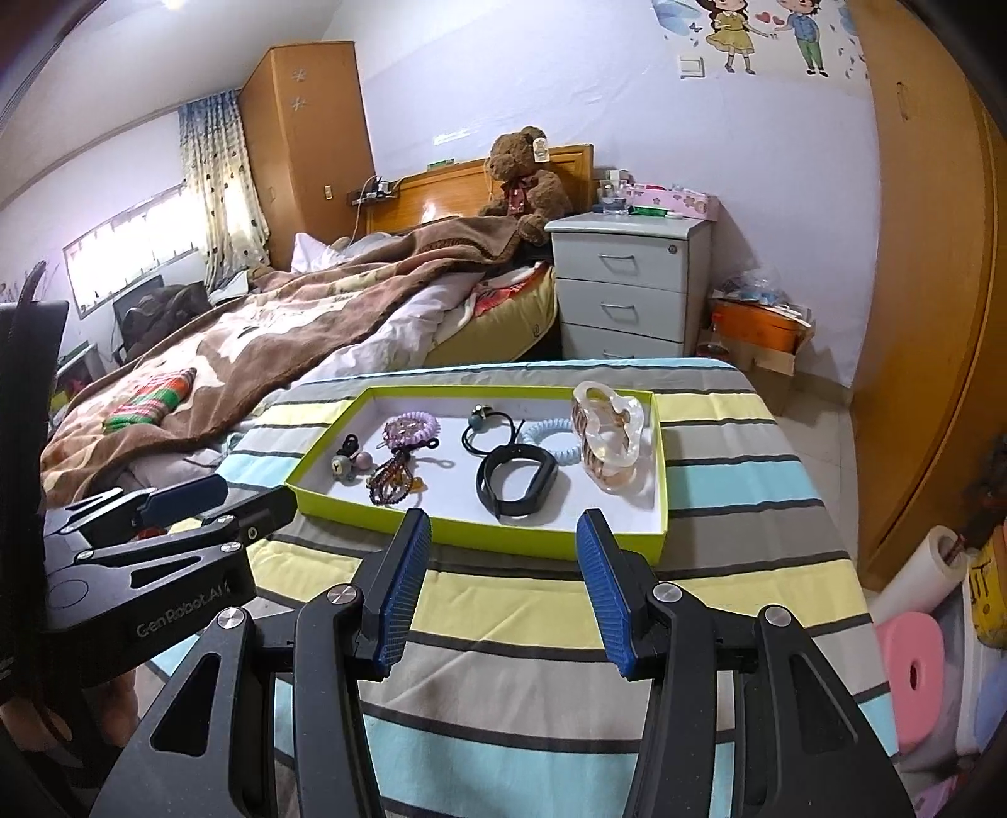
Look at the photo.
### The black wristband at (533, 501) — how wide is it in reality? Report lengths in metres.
It's about 0.057 m across.

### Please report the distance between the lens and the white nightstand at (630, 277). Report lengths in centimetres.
Roughly 91.8 cm.

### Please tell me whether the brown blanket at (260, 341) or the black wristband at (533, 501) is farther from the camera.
The brown blanket is deeper.

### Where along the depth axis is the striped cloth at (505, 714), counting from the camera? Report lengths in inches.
Estimated at 6.0 in.

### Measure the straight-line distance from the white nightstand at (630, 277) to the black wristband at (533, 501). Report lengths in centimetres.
Straight line: 85.4 cm.

